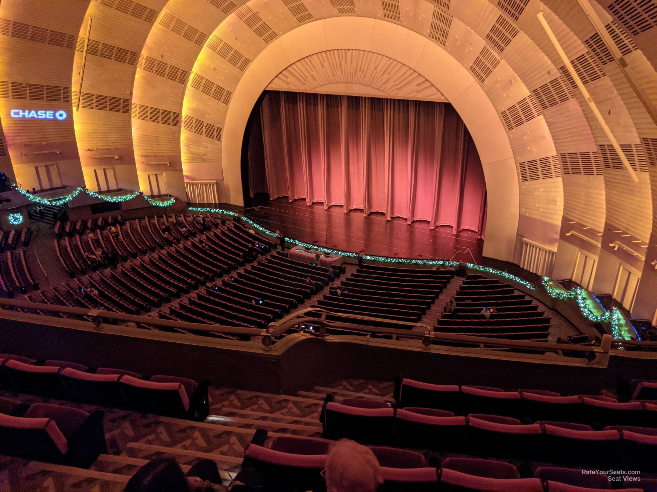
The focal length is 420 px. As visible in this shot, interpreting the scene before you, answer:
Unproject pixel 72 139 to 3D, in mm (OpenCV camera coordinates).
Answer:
(-10371, -4338, 17047)

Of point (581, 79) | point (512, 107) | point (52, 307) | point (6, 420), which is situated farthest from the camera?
point (512, 107)

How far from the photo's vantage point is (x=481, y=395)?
3.63 meters

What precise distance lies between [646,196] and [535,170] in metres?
4.23

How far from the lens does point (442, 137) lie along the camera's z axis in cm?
1722

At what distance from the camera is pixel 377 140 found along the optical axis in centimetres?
1920

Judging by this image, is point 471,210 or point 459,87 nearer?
point 459,87

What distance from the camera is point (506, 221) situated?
561 inches

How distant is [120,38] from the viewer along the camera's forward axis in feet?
53.1

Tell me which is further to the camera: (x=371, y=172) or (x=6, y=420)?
(x=371, y=172)

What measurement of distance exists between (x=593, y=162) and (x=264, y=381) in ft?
34.6

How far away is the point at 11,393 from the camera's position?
361 cm

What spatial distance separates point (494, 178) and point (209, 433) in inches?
529

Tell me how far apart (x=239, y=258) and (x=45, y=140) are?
960 cm

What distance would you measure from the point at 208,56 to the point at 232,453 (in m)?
18.8

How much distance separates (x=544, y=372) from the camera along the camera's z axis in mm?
4176

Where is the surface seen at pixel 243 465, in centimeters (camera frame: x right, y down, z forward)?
(-50, 131, 250)

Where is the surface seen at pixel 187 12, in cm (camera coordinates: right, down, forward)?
(-554, -920, 1653)

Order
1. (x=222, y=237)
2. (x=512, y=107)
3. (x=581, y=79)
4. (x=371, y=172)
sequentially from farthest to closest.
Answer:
(x=371, y=172)
(x=222, y=237)
(x=512, y=107)
(x=581, y=79)

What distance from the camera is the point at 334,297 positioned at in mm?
10586

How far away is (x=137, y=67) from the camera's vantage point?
700 inches

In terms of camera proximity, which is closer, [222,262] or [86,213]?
[222,262]

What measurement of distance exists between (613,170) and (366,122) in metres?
11.0
